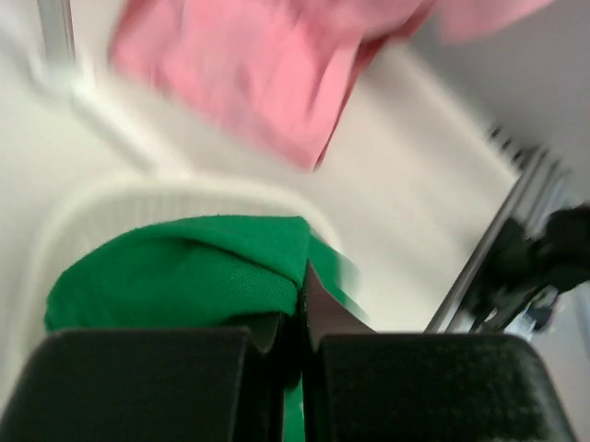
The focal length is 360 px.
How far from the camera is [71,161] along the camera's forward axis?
0.344 metres

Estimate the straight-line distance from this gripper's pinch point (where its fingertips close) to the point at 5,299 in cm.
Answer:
28.0

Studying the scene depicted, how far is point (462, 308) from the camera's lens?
472 millimetres

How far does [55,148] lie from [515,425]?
16.19 inches

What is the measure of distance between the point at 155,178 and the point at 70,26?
0.559 feet

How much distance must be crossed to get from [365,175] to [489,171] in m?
0.251

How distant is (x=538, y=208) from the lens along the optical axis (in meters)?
0.608

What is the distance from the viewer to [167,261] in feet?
0.364

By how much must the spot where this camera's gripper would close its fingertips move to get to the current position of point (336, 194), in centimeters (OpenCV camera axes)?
(5.1, -5.5, 30.8)

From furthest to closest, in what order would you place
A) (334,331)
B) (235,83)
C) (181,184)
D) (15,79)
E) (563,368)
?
(563,368)
(235,83)
(15,79)
(181,184)
(334,331)

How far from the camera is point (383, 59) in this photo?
23.00 inches

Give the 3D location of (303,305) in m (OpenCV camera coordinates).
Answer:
(0.001, 0.021, 0.095)

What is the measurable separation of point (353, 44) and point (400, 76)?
123 mm

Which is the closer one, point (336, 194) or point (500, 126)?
point (336, 194)

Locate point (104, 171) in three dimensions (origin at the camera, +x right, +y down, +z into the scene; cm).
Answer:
(-19.1, -5.1, 35.3)

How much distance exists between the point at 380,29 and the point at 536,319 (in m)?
0.469

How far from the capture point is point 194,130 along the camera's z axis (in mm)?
409

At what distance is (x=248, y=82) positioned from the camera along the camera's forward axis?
1.418ft

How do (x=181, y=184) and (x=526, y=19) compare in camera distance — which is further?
(x=526, y=19)

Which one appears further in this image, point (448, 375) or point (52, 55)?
point (52, 55)

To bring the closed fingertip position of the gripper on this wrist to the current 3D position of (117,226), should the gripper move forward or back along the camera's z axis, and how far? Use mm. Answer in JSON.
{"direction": "forward", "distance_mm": 167}

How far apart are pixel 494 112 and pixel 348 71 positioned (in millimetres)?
356

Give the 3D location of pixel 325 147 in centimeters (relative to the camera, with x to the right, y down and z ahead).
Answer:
(3.6, -9.9, 46.9)

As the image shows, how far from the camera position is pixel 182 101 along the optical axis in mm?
416

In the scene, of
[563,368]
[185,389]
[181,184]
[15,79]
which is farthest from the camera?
[563,368]

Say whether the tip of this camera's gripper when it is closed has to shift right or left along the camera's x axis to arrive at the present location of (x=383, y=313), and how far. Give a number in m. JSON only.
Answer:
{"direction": "right", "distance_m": 0.104}

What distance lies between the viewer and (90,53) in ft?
1.285
